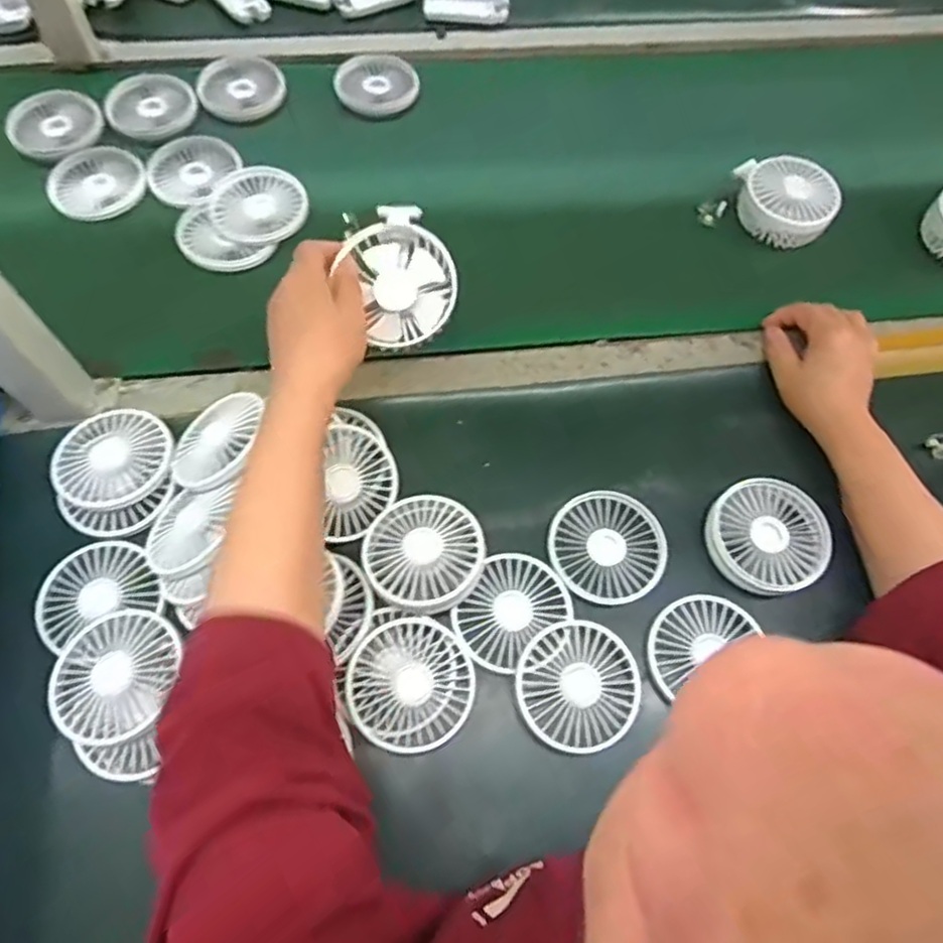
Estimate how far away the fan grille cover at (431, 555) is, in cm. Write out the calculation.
Endpoints: (361, 555), (486, 555)
Physical span ≈ 9.3 cm
Span in pixels = 486 - 361 = 125 px
Focal length ≈ 690 px
Distance = focal length * physical span / span in pixels = 690 * 9.3 / 125 = 51.3 cm
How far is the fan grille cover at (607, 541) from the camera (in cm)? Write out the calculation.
Endpoints: (547, 547), (668, 547)
Physical span ≈ 9.4 cm
Span in pixels = 668 - 547 = 121 px
Distance = focal length * physical span / span in pixels = 690 * 9.4 / 121 = 53.6 cm
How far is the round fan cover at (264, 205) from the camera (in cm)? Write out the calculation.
Endpoints: (206, 204), (309, 204)
Physical span ≈ 9.8 cm
Span in pixels = 309 - 206 = 103 px
Distance = focal length * physical span / span in pixels = 690 * 9.8 / 103 = 65.7 cm
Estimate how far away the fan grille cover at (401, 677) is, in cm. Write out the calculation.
Endpoints: (409, 616), (409, 755)
Physical span ≈ 9.5 cm
Span in pixels = 755 - 616 = 139 px
Distance = focal length * physical span / span in pixels = 690 * 9.5 / 139 = 47.2 cm
